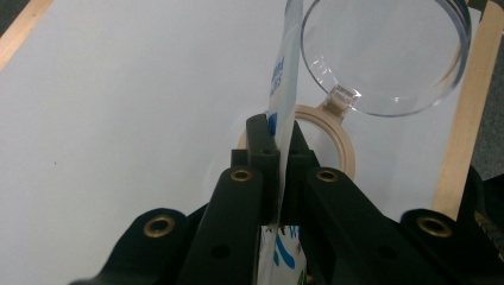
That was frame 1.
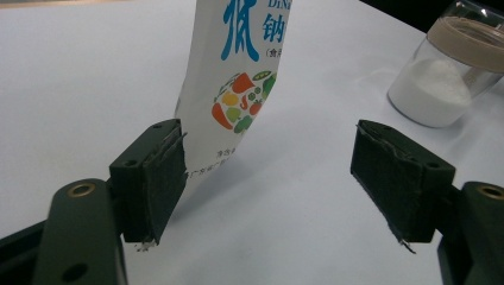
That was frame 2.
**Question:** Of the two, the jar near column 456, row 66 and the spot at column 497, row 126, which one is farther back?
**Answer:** the spot at column 497, row 126

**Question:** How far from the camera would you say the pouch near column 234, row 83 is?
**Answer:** about 14.6 cm

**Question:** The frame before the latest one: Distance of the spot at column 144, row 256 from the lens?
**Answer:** about 5.3 cm

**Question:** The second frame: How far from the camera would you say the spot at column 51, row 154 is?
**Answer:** about 17.4 cm

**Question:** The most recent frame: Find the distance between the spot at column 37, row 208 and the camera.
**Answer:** about 14.9 cm

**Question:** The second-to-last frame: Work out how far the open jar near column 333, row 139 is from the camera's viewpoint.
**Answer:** about 17.6 cm

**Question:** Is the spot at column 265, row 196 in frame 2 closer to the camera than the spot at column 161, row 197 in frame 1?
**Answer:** yes

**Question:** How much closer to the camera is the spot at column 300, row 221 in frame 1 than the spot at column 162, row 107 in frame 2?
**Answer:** 14.1 cm

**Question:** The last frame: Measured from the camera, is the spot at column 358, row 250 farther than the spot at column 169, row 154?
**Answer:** yes

